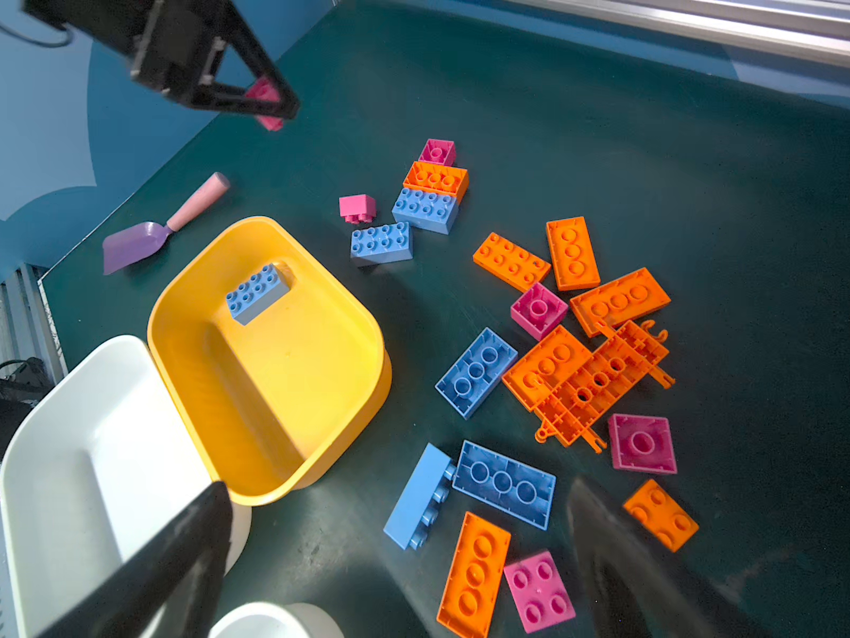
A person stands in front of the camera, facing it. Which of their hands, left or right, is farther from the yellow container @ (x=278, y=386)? left
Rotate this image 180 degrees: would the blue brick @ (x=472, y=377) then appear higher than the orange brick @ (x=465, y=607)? no
